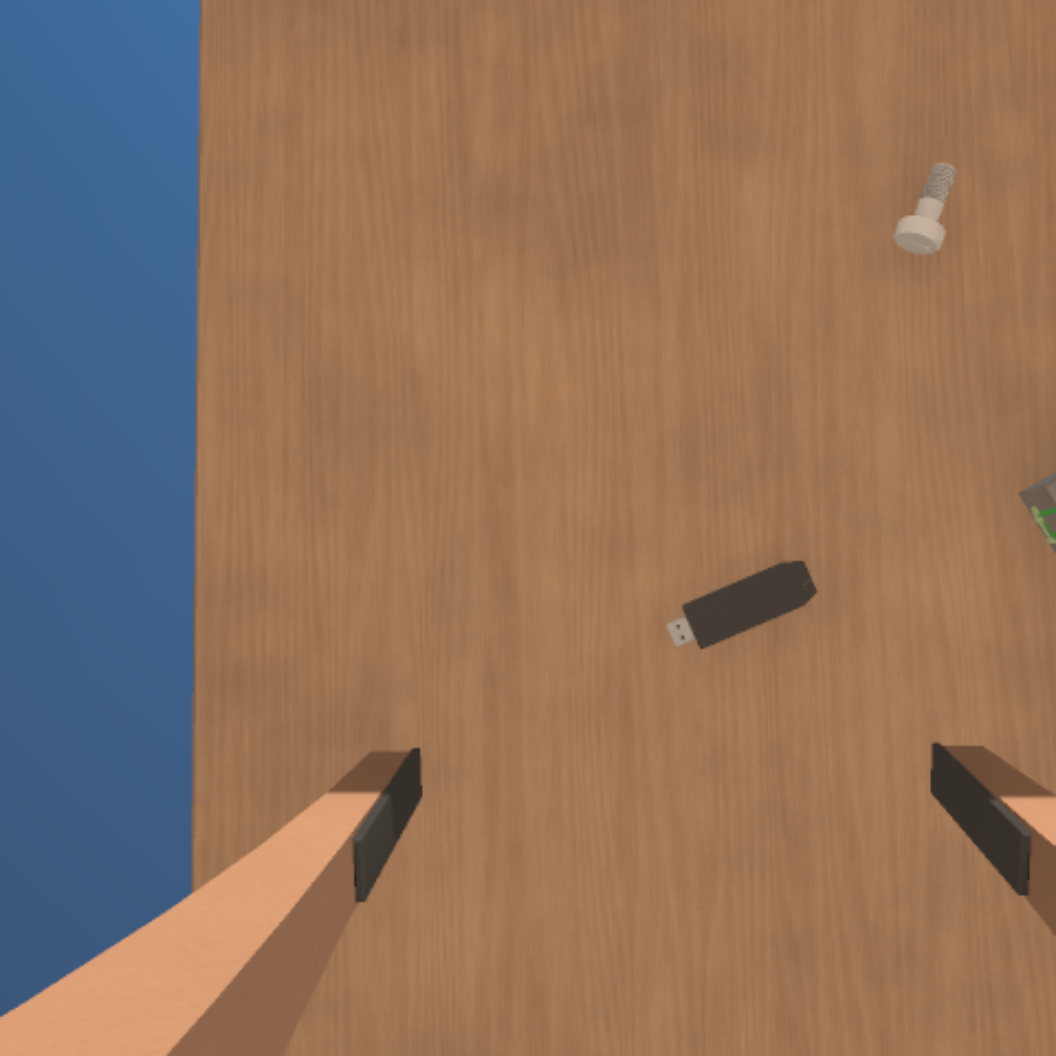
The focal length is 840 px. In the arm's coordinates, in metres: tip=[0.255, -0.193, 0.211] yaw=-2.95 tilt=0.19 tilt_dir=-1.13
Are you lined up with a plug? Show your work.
Plug: pixel (744, 603)
Spot straight below the gripper: (669, 676)
Offset right in the image ≈ 0.024 m
Offset up in the image ≈ 0.024 m
Image right, in the arm's axes = (cos(yaw), sin(yaw)) = (cos(-2.95), sin(-2.95)) = (-0.982, -0.190)
Image up, in the arm's axes = (-sin(yaw), cos(yaw)) = (0.190, -0.982)
Move = offset right × image right + offset up × image up = 0.024 × (-0.982, -0.190) + 0.024 × (0.190, -0.982) = (-0.019, -0.028) m
Target = tip + move = (0.255, -0.193) + (-0.019, -0.028) = (0.236, -0.221) m
Distance to move = √((-0.019)² + (-0.028)²) = 0.034 m
Lined up (within 0.02 m)? 0.034 ≥ 0.02, so no
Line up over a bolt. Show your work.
Bolt: pixel (927, 210)
Spot straight below the gripper: (669, 676)
Offset right in the image ≈ 0.084 m
Offset up in the image ≈ 0.149 m
Image right, in the arm's axes = (cos(yaw), sin(yaw)) = (cos(-2.95), sin(-2.95)) = (-0.982, -0.190)
Image up, in the arm's axes = (-sin(yaw), cos(yaw)) = (0.190, -0.982)
Move = offset right × image right + offset up × image up = 0.084 × (-0.982, -0.190) + 0.149 × (0.190, -0.982) = (-0.054, -0.162) m
Target = tip + move = (0.255, -0.193) + (-0.054, -0.162) = (0.201, -0.355) m
Distance to move = √((-0.054)² + (-0.162)²) = 0.171 m
Already lined up (within 0.02 m)? 0.171 ≥ 0.02, so no
